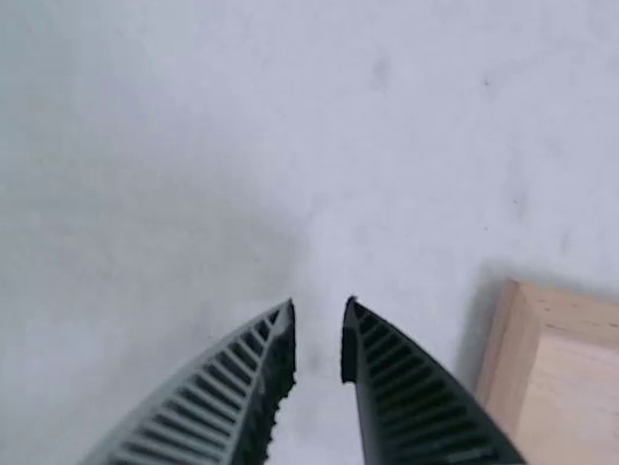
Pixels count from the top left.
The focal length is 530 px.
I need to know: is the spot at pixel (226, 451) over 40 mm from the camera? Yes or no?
Yes.
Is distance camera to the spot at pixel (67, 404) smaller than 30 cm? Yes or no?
Yes.
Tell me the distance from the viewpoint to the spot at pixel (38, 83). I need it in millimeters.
143 mm.
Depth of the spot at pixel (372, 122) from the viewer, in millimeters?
140 mm.
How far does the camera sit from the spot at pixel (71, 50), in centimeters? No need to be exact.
14 cm.
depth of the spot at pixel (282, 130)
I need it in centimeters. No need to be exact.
14 cm.
